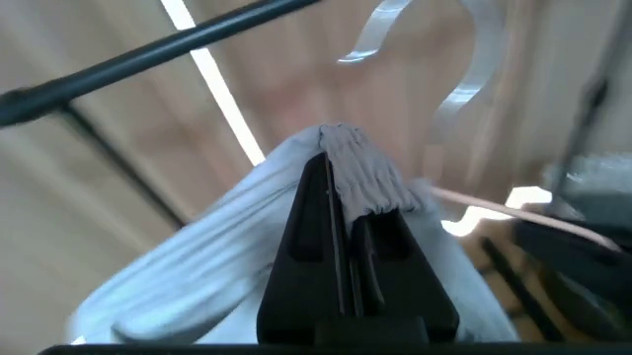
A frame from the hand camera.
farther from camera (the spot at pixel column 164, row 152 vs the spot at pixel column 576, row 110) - the spot at pixel column 576, row 110
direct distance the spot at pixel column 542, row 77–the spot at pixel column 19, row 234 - 57.4in
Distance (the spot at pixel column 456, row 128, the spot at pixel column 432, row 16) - 13.8in
